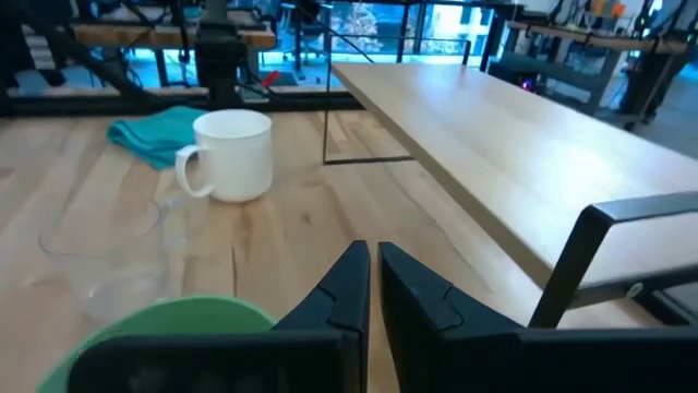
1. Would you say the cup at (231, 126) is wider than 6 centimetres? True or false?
true
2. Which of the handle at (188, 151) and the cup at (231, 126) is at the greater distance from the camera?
the cup
